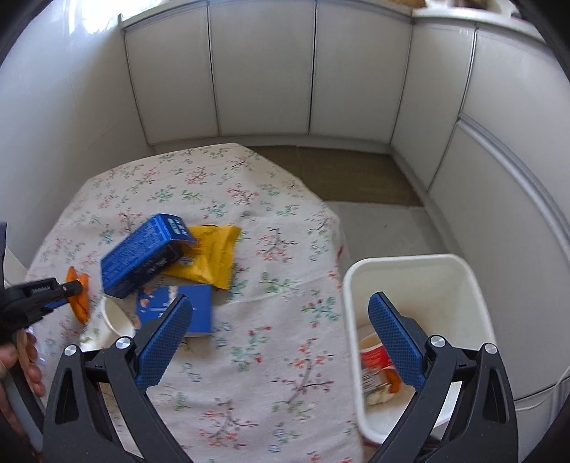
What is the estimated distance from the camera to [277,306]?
222 mm

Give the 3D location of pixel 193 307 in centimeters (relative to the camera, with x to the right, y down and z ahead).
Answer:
(-8.7, 7.3, 20.2)

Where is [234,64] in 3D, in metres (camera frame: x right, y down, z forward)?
(-0.178, -0.661, 0.648)

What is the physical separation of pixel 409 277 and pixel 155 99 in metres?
1.09

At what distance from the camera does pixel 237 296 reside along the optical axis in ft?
0.75

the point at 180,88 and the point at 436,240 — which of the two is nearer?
the point at 436,240

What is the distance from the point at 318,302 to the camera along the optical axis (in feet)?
0.74

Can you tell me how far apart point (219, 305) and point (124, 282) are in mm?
117

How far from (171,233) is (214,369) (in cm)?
15.5

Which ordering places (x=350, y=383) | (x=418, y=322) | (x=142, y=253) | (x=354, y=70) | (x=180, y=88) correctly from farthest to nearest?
1. (x=180, y=88)
2. (x=354, y=70)
3. (x=418, y=322)
4. (x=142, y=253)
5. (x=350, y=383)

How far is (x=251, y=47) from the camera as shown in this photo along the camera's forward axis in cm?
59.6

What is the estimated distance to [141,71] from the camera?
602 mm

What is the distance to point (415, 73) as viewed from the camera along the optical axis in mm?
552

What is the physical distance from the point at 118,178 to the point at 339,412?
21.83 inches

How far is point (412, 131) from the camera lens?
0.69 meters

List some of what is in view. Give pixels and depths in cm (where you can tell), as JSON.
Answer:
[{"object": "blue packet", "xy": [198, 306], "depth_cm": 20.3}, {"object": "yellow packet", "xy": [214, 256], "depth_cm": 24.0}, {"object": "red noodle cup", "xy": [374, 360], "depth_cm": 33.1}, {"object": "crumpled white paper cup", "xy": [110, 321]}, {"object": "white trash bin", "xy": [420, 271], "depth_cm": 26.7}, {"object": "blue box", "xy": [143, 256], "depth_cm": 20.8}]

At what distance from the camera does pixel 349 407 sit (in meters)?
0.15

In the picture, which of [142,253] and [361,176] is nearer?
[142,253]
